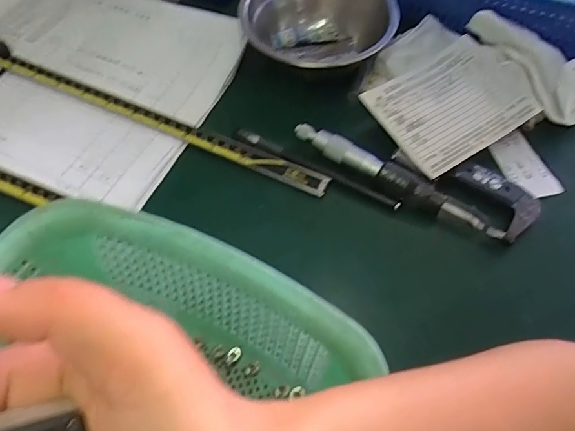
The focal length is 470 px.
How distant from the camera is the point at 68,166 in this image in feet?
1.184

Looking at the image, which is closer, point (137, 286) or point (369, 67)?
point (137, 286)

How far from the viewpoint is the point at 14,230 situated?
0.245m

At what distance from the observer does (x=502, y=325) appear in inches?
14.46

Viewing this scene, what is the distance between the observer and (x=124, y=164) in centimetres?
36.1

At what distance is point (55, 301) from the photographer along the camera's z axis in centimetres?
12.2

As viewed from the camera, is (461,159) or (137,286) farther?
(461,159)

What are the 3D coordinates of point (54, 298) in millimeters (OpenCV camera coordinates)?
(-61, 22, 122)

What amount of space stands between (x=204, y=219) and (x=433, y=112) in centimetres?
19.4

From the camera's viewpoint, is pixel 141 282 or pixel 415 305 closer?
pixel 141 282

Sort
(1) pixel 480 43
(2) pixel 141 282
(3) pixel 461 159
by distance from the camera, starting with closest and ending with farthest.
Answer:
1. (2) pixel 141 282
2. (3) pixel 461 159
3. (1) pixel 480 43

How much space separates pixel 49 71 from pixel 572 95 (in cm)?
43.1

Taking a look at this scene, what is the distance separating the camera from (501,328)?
369mm

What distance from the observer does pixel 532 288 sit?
344mm

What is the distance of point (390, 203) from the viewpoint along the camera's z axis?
34.2 cm

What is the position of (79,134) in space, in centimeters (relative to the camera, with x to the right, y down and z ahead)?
(-16.7, -6.5, 37.6)

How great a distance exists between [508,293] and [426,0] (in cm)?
26.0

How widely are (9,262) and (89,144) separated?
14.8 centimetres

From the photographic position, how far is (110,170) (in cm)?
35.9

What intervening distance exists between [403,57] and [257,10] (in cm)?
13.0

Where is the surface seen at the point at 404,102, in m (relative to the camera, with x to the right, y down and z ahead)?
(0.091, -0.088, 0.363)

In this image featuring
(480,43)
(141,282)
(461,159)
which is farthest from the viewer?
(480,43)

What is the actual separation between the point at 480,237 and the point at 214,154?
21.0cm
